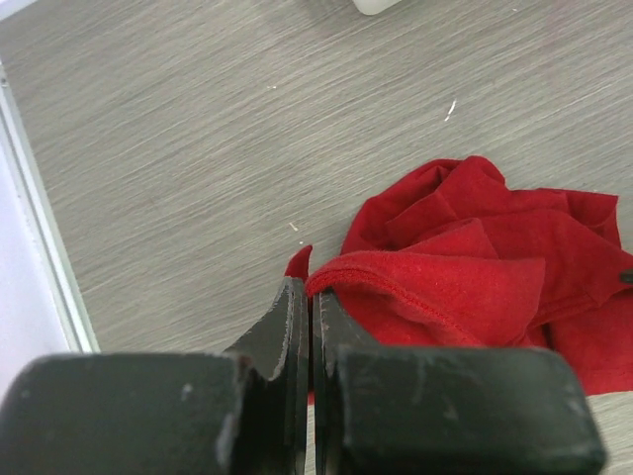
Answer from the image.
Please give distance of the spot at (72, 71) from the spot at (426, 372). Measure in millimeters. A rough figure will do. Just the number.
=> 532
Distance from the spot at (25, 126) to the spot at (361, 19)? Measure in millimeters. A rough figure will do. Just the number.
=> 393
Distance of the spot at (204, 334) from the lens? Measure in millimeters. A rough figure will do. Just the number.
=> 392
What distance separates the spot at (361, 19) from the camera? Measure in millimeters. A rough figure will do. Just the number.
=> 386
